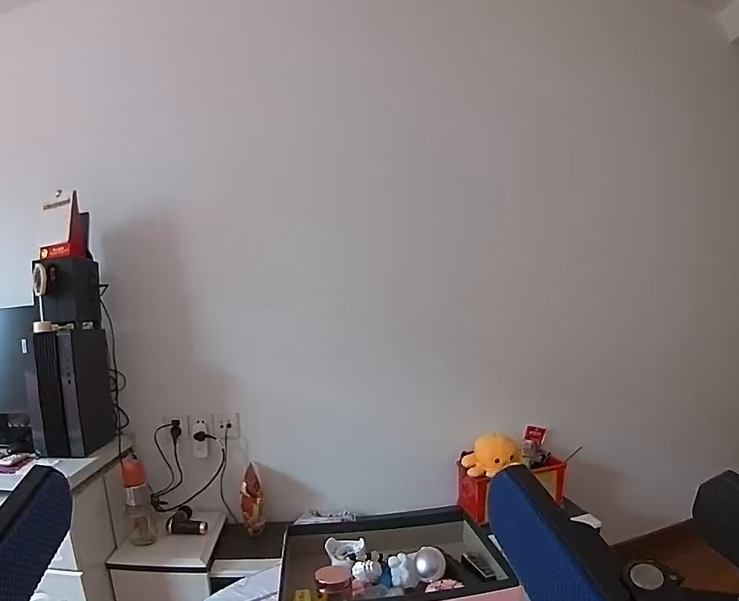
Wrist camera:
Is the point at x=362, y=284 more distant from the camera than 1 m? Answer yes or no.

Yes

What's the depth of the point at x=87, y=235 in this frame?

I'd say 1.41 m.

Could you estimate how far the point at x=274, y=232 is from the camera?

It's roughly 1.66 m from the lens.

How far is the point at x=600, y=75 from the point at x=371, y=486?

They're about 1.93 m apart.

